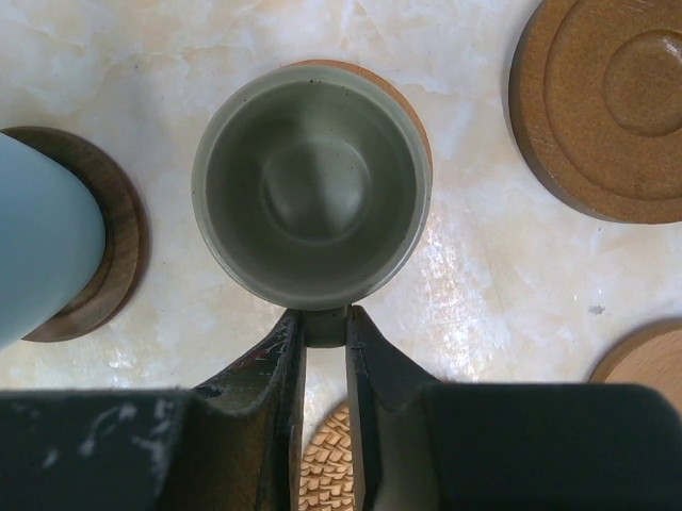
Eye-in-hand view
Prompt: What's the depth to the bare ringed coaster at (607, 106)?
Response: Approx. 16.4 centimetres.

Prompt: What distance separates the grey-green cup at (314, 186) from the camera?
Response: Approx. 13.4 centimetres.

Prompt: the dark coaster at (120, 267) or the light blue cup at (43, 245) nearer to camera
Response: The light blue cup.

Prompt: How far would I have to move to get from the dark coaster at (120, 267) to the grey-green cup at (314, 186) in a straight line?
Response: Approx. 9.4 centimetres.

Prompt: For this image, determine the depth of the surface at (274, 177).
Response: Approx. 13.4 centimetres.

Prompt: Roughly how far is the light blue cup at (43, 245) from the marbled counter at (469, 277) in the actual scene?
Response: Approx. 15.6 centimetres.

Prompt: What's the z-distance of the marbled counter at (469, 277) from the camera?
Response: Approx. 17.9 centimetres.

